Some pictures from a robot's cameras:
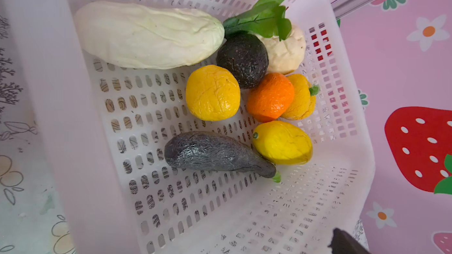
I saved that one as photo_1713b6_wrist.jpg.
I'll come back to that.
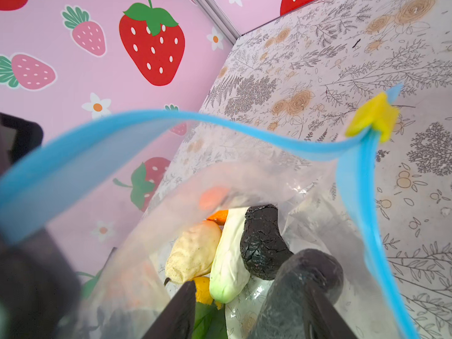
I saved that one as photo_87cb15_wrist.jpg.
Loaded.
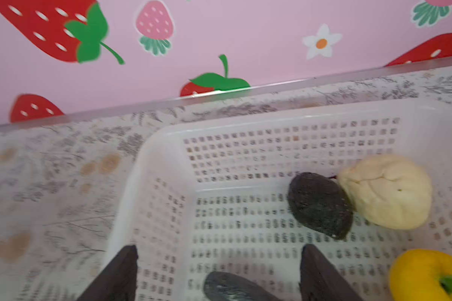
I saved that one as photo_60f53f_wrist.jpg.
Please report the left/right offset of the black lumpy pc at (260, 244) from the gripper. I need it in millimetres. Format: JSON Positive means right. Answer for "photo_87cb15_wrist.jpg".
{"right_mm": 13}
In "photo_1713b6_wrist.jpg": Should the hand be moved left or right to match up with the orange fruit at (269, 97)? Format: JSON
{"estimate": "right"}
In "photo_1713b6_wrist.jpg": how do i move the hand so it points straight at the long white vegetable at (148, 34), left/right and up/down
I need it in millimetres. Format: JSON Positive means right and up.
{"right_mm": -60, "up_mm": 67}
